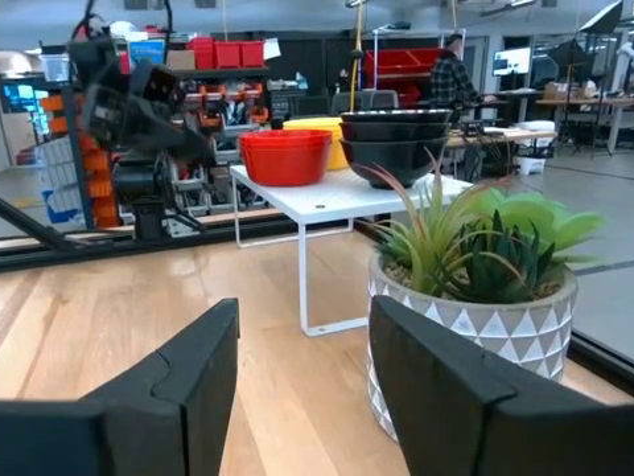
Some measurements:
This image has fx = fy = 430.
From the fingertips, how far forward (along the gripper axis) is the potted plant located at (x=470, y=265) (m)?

I'd say 0.140m.

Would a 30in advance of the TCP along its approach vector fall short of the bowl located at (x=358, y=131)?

no

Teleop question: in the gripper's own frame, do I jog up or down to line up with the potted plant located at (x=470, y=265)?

Move the gripper down.

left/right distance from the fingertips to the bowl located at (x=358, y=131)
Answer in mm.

Approximately 91mm right.

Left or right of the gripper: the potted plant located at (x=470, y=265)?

Right.

